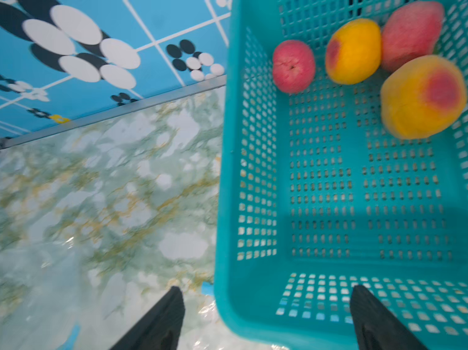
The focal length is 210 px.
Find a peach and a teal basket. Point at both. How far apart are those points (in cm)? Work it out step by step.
Peach: at (293, 60), depth: about 25.8 cm
Teal basket: at (347, 207), depth: about 25.1 cm
Difference across the image: about 18.1 cm
Depth difference = 25.8 - 25.1 = 0.7 cm
Distance = sqrt(difference across the image^2 + depth difference^2) = sqrt(18.1^2 + 0.7^2) = 18.1 cm
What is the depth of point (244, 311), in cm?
16.5
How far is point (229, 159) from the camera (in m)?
0.200
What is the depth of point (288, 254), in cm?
25.5
